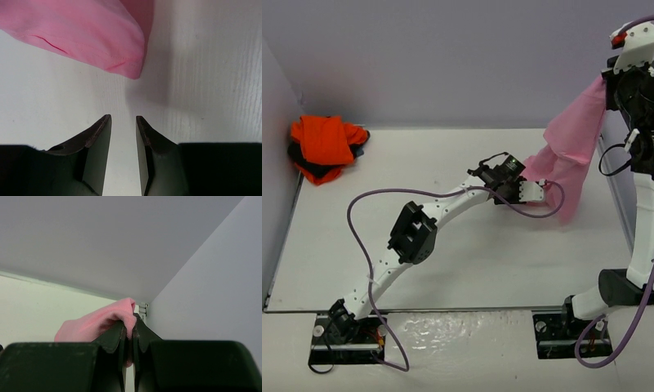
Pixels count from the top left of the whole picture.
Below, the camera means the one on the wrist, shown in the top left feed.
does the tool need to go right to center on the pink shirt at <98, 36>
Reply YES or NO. NO.
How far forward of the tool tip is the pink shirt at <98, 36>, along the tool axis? 6.2 cm.
